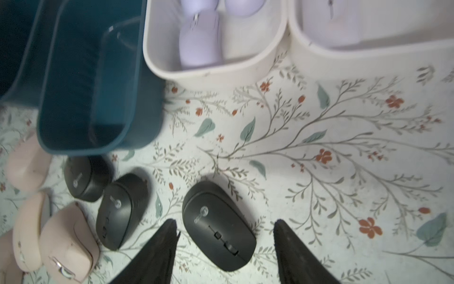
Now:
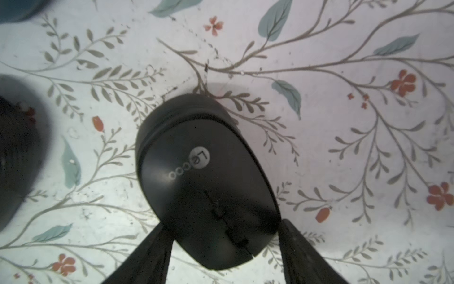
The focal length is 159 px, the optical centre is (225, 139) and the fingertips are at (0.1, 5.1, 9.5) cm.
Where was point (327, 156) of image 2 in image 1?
[285, 200]
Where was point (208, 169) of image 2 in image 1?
[208, 216]
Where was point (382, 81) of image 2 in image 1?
[310, 156]
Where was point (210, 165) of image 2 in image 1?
[209, 214]
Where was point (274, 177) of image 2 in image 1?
[255, 213]
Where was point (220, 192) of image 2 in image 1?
[216, 226]
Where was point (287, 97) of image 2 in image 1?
[257, 168]
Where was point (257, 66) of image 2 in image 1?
[241, 154]
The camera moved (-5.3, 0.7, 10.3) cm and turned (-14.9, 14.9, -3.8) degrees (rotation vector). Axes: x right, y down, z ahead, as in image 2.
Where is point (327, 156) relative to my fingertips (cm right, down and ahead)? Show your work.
In image 1: (285, 200)
Lens distortion: small
Without the rotation = (285, 200) rotated by (14.9, -14.9, 3.8) degrees = (236, 156)
Disparity in x = 236 - 327 = -91 px
Pixels from centre = 236 - 225 = 11 px
Depth = (focal length * move right - pixels from centre * move ahead) / disparity = (159 * (-5.3) - 11 * 10.3) / (-91) = (-842.7 - 113.3) / (-91) = -956 / (-91) = 10.5 cm
Right of the camera = (x - centre x) * depth / focal length = (327 - 225) * 10.5 / 159 = 6.7 cm
Down from the camera = (y - centre y) * depth / focal length = (156 - 139) * 10.5 / 159 = 1.1 cm
From the fingertips = (right, down, depth) - fingertips = (6.7, 1.1, 10.5) - (0.1, 5.1, 9.5) = (6.6, -4.0, 1.0) cm
Would closing now pinch that exact spot? no
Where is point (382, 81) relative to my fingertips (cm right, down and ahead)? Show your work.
In image 1: (310, 156)
Lens distortion: small
Without the rotation = (310, 156) rotated by (14.9, -14.9, 3.8) degrees = (263, 118)
Disparity in x = 263 - 382 = -119 px
Pixels from centre = 263 - 225 = 38 px
Depth = (focal length * move right - pixels from centre * move ahead) / disparity = (159 * (-5.3) - 38 * 10.3) / (-119) = (-842.7 - 391.4) / (-119) = -1234.1 / (-119) = 10.4 cm
Right of the camera: about 10.4 cm
Down from the camera: about -3.5 cm
From the fingertips = (right, down, depth) - fingertips = (10.4, -3.5, 10.4) - (0.1, 5.1, 9.5) = (10.3, -8.6, 0.9) cm
Would closing now pinch that exact spot? no
